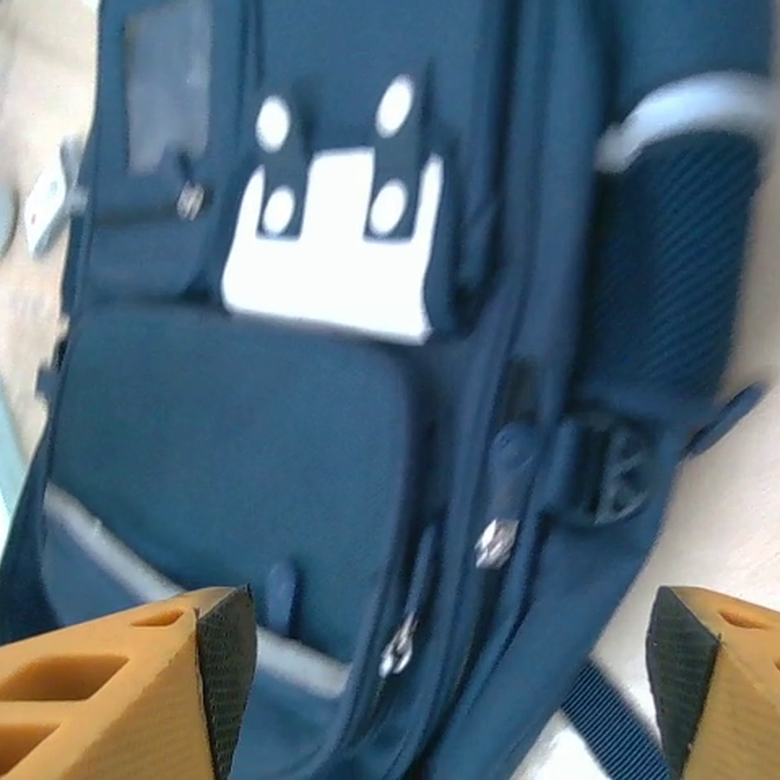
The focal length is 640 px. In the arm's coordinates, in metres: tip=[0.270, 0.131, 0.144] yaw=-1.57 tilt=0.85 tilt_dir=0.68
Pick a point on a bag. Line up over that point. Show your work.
Bag: pixel (405, 272)
Where the gripper would land: (699, 548)
Gap right in the picture ~ -0.072 m
Gap up in the picture ~ 0.087 m
Picture right, in the arm's axes = (cos(yaw), sin(yaw)) = (cos(-1.57), sin(-1.57)) = (0.001, -1.000)
Picture up, in the arm's axes = (-sin(yaw), cos(yaw)) = (1.000, 0.001)
Move = gap right * picture right + gap up * picture up = -0.072 * (0.001, -1.000) + 0.087 * (1.000, 0.001) = (0.087, 0.072) m
Goal = tip + move = (0.270, 0.131) + (0.087, 0.072) = (0.357, 0.203) m
Length of the move = sqrt(0.087**2 + 0.072**2) = 0.113 m
Lined up already (within 0.02 m)? 0.113 >= 0.02, so no
